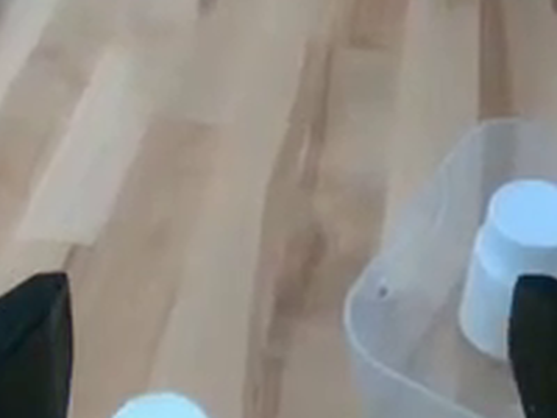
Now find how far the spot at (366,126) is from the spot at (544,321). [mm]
419 mm.

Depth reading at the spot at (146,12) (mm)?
592 mm.

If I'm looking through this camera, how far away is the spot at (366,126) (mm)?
514 mm.

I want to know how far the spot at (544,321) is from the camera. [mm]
100 mm.

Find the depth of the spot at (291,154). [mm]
499 mm.

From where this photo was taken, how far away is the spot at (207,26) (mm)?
579 mm.

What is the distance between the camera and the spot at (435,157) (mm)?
498 mm.

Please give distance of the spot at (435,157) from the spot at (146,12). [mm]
222 mm.

